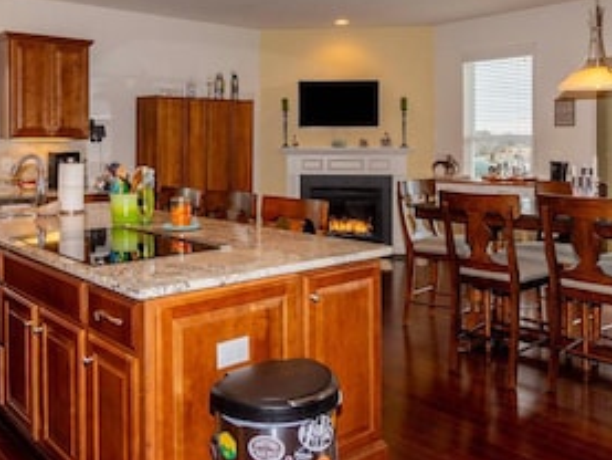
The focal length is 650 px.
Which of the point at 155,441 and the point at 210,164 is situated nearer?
the point at 155,441

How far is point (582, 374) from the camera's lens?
3981mm

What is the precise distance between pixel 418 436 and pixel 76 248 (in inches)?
68.9

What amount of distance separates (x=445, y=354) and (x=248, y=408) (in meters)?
2.63

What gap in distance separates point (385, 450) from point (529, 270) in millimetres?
1572

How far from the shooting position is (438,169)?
7.64 m

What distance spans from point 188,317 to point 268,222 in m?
1.43

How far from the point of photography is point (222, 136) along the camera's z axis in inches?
276

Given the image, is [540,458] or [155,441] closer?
[155,441]

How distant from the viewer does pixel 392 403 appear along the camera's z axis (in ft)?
11.5

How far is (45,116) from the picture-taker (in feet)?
18.8

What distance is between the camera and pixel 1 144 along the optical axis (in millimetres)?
5775

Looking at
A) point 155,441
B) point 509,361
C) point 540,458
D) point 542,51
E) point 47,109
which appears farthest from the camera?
point 542,51

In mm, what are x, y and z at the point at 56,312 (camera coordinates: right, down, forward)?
(-938, 303, 2430)

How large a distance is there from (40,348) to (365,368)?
130cm

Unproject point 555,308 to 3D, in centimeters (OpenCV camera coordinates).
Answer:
(133, 40, 370)

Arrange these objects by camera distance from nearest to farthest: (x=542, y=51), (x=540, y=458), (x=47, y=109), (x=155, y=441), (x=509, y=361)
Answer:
(x=155, y=441) → (x=540, y=458) → (x=509, y=361) → (x=47, y=109) → (x=542, y=51)

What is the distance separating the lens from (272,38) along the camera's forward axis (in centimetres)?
776

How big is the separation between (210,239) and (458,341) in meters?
1.97

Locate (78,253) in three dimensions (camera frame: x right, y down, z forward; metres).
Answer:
(-0.88, 0.08, 2.48)

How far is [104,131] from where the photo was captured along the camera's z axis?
6.48 metres

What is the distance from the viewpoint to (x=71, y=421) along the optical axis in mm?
2412
